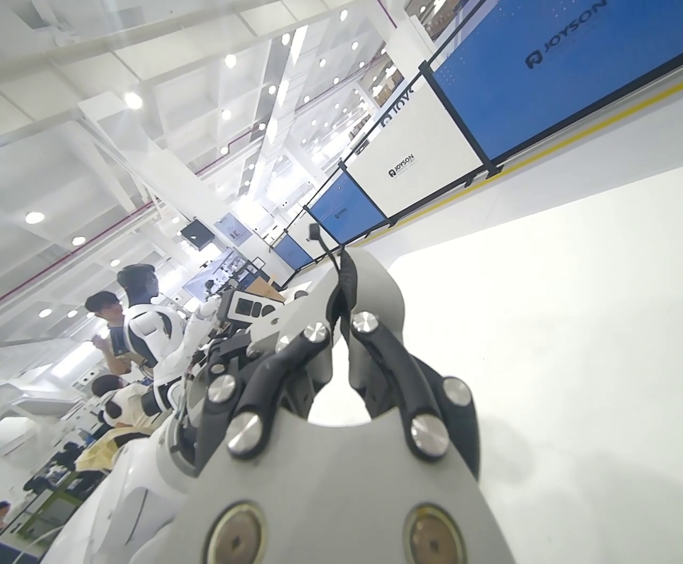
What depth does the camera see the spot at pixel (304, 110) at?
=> Looks like 7.06 m.
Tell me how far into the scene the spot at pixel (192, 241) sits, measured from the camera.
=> 4.80 m or so.
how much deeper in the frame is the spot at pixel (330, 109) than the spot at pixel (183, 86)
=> Roughly 2.01 m farther from the camera.
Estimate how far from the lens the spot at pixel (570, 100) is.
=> Approximately 1.67 m.
